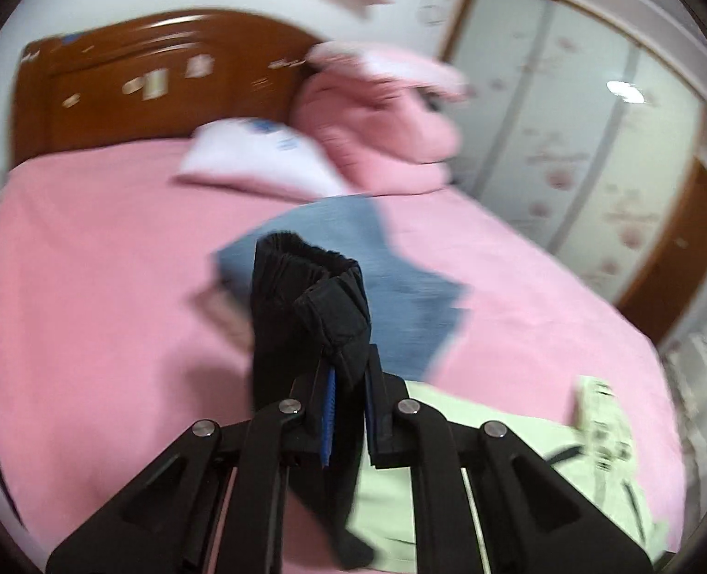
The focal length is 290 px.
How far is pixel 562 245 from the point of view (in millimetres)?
1573

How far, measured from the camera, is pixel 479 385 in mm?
349

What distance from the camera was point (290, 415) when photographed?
0.072 meters

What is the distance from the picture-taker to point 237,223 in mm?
501

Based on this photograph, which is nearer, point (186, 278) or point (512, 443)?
point (512, 443)

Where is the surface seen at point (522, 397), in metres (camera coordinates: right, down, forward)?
(0.254, 0.168, 0.352)

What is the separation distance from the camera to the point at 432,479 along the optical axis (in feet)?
0.167

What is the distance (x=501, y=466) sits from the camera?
2.04 inches

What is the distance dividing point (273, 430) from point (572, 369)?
62.2 cm

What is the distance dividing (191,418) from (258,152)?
0.592m

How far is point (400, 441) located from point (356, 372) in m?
0.039

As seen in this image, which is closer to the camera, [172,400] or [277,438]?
[277,438]

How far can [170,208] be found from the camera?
46.0 centimetres

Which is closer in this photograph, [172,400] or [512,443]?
[512,443]

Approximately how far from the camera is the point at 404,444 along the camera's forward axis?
0.221ft

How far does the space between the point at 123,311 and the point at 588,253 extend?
2.266 metres

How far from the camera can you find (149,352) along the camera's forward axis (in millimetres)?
251

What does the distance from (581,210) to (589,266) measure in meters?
0.403

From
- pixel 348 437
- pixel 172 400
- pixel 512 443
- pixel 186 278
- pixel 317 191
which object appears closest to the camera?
pixel 512 443

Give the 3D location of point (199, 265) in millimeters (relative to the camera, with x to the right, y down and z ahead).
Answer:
(-231, -30, 384)

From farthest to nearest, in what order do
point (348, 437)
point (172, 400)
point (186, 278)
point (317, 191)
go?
point (317, 191), point (186, 278), point (172, 400), point (348, 437)

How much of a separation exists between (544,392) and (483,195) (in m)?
1.754

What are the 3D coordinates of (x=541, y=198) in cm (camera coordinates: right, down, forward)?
(126.2, -58.8, 155.0)
